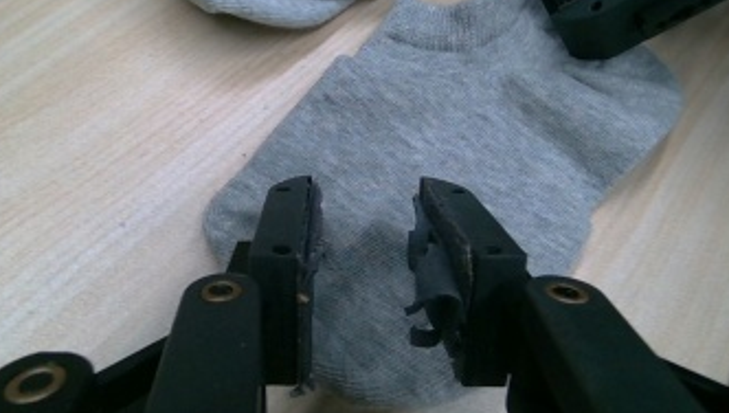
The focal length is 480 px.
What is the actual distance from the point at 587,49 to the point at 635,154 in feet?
0.114

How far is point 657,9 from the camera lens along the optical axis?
5.22 inches

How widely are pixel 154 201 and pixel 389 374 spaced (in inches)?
2.70

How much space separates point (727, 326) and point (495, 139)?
0.245 feet

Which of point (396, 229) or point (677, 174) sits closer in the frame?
point (396, 229)

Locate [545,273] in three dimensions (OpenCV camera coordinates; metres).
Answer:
(0.039, 0.014, 0.106)

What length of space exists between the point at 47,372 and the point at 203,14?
0.116 metres

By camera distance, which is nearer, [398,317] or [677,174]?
[398,317]

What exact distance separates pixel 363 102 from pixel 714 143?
111 mm

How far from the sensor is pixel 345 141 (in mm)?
128

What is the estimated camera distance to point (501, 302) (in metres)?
0.075

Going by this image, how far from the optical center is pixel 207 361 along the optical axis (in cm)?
5.5

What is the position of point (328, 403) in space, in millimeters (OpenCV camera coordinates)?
(-8, 42, 102)

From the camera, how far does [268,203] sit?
8.6 centimetres

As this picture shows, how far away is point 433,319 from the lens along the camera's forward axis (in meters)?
0.081

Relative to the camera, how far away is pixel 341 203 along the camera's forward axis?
0.351ft

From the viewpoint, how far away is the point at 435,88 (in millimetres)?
137

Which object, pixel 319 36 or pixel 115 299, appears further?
pixel 319 36

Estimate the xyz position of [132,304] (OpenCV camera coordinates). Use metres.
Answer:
(-0.051, 0.022, 0.102)

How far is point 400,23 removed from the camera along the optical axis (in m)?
0.145

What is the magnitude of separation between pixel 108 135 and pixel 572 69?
0.439 feet
